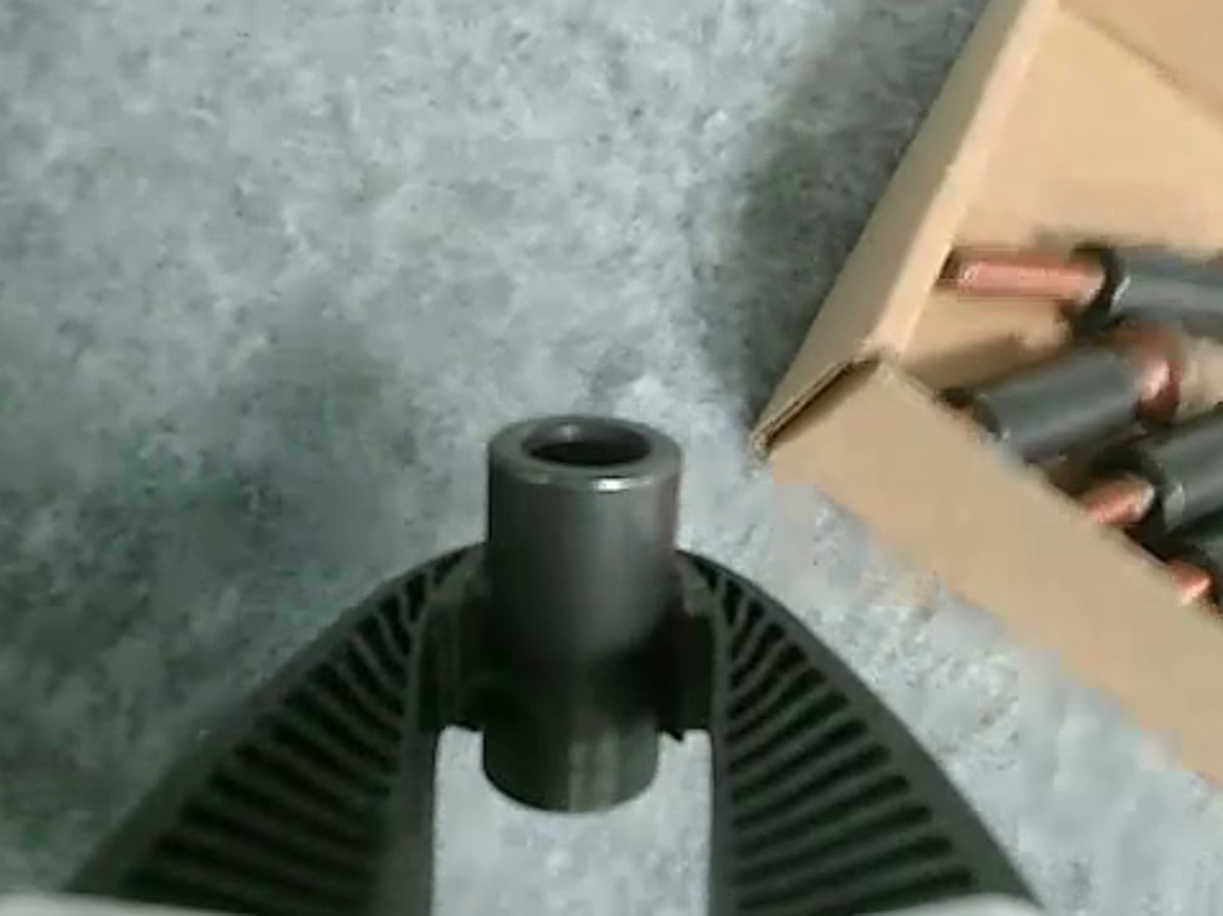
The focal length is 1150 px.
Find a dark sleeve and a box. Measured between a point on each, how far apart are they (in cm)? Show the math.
Dark sleeve: pixel (587, 518), depth ≈ 10.7 cm
Box: pixel (994, 518), depth ≈ 17.3 cm
Offset in the image plane ≈ 5.9 cm
Depth offset = 17.3 - 10.7 = 6.6 cm
Total distance = sqrt(offset in the image plane^2 + depth offset^2) = sqrt(5.9^2 + 6.6^2) = 8.9 cm
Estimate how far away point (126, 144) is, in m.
0.17
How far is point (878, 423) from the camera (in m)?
0.17
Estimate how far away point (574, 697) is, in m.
0.11
